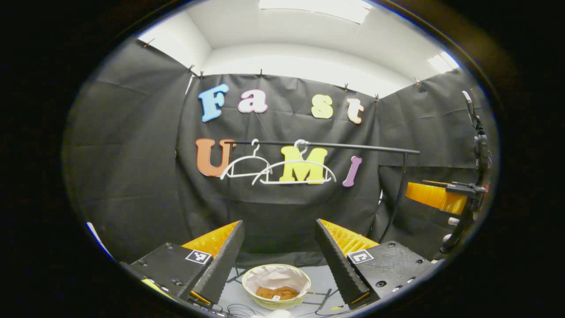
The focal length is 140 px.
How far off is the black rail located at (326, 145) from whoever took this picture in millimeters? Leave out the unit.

483

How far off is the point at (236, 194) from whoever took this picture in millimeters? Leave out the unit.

889

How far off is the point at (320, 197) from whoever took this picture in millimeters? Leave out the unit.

976

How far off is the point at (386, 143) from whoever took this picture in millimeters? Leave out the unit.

910

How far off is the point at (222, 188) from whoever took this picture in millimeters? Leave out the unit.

893

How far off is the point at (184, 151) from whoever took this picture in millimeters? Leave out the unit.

828

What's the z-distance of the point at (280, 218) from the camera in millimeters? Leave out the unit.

940

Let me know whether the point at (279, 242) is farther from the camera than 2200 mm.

nope

